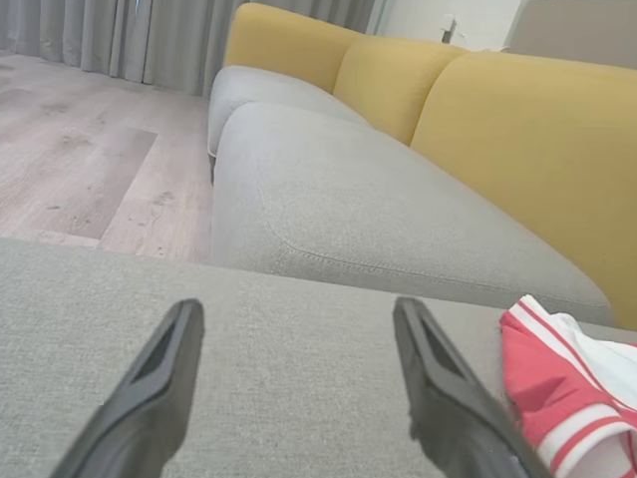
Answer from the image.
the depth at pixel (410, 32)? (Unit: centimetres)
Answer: Around 269.3 cm
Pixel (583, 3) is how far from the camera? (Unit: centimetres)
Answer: Around 148.4 cm
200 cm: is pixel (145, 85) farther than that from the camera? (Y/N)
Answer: Y
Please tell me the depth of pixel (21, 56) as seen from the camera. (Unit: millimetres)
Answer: Around 3026 mm
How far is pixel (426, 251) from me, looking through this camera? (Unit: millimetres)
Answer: Around 645 mm
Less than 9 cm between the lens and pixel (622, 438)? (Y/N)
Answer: N
